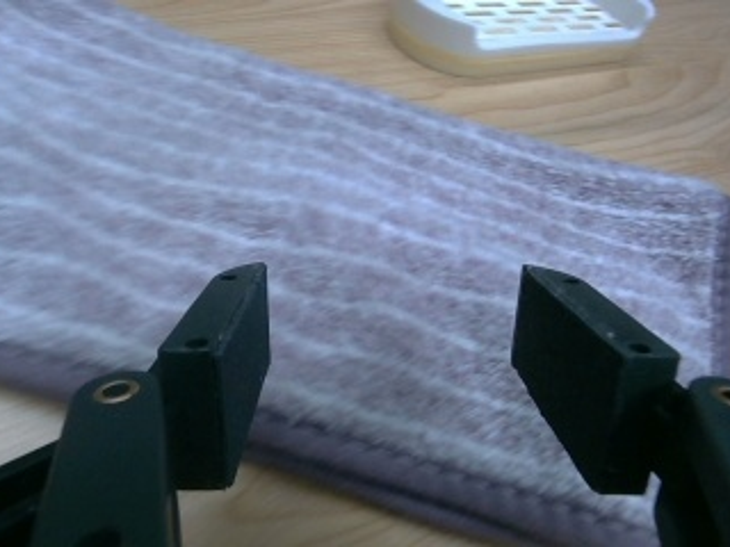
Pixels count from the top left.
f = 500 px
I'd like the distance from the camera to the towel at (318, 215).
Depth: 16.8 centimeters.
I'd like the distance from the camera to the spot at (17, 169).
Depth: 15.1 centimeters.
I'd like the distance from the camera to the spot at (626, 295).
Depth: 18.1 centimeters.
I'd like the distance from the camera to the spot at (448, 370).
Depth: 14.4 centimeters.
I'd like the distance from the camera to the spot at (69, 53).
Depth: 18.9 centimeters.
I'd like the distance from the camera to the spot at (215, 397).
Depth: 6.8 centimeters.
